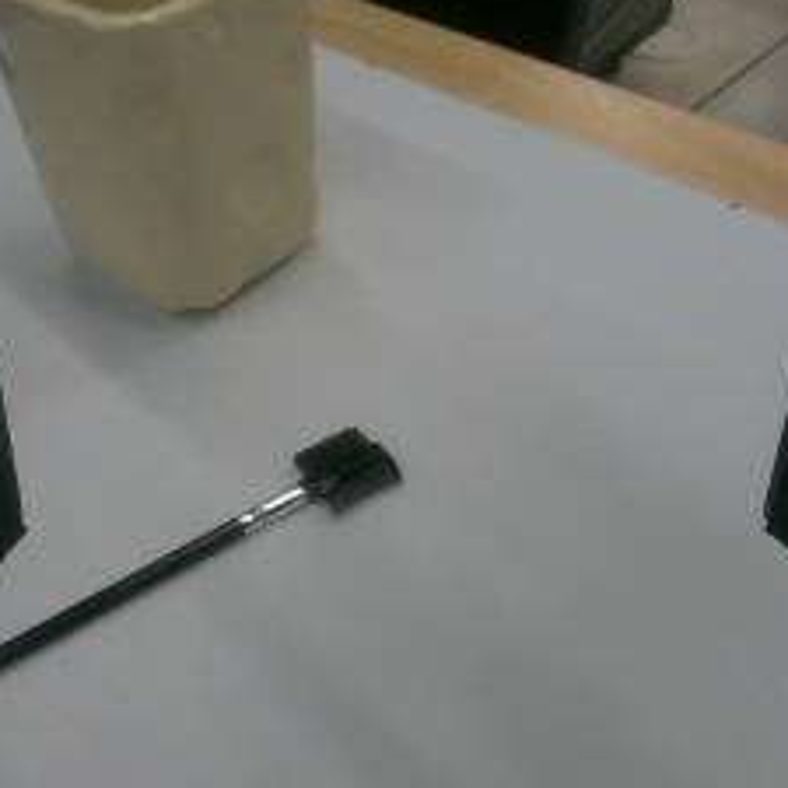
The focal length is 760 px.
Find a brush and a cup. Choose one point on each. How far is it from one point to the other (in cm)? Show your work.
Brush: pixel (348, 467), depth ~ 22.9 cm
Cup: pixel (155, 64), depth ~ 20.3 cm
Offset across the image ~ 12.2 cm
Depth offset = 22.9 - 20.3 = 2.6 cm
Total distance = sqrt(offset across the image**2 + depth offset**2) = sqrt(12.2**2 + 2.6**2) = 12.5 cm
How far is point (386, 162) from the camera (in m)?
0.346
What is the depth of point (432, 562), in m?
0.211
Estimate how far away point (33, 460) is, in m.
0.237
